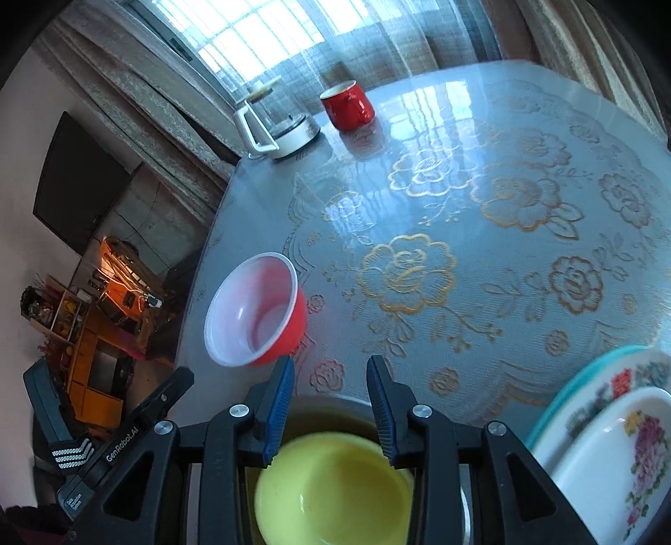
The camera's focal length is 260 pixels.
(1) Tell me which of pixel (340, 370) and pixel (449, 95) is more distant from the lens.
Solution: Pixel (449, 95).
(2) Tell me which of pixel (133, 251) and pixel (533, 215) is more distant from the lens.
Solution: Pixel (133, 251).
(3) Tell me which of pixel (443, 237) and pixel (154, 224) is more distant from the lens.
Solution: Pixel (154, 224).
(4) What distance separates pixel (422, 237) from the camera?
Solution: 23.5 centimetres.
